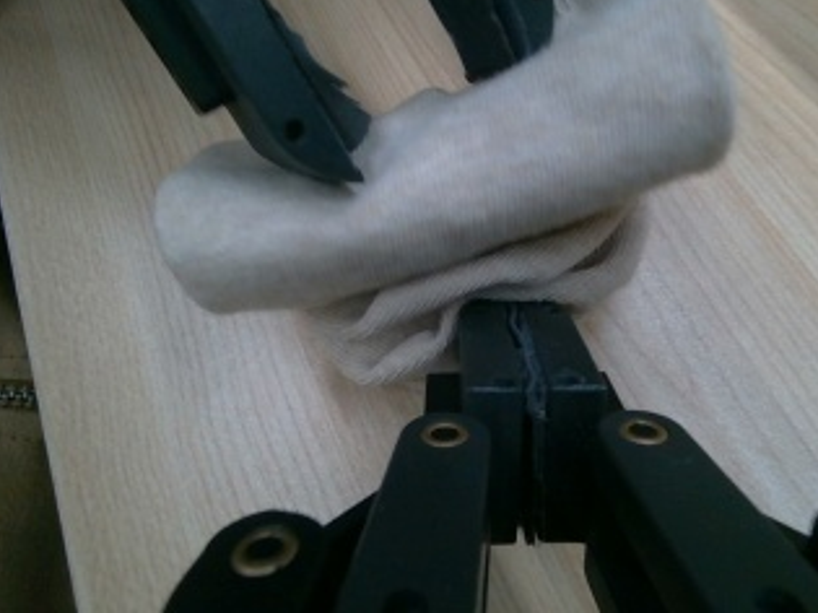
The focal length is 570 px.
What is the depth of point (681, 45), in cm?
7.1
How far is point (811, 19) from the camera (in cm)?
14.8
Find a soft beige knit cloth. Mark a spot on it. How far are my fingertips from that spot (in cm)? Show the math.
Where the fingertips would meet: at (503, 334), depth ≈ 11.2 cm
Soft beige knit cloth: at (492, 214), depth ≈ 7.2 cm
Ahead = object depth - fingertip depth = 7.2 - 11.2 = -4.0 cm
Right of the fingertips ≈ -0.5 cm
Down from the fingertips ≈ -1.8 cm
Straight-line distance = √(ahead² + right² + down²) = √((-4.0)² + (-0.5)² + (-1.8)²) = 4.4 cm
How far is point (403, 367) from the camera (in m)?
0.092
